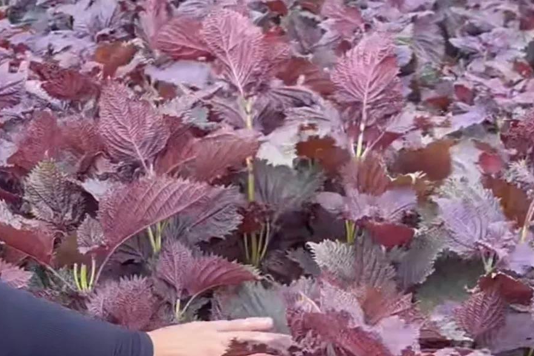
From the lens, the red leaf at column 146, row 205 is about 1.66 metres away.
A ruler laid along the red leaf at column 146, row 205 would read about 0.16 metres.
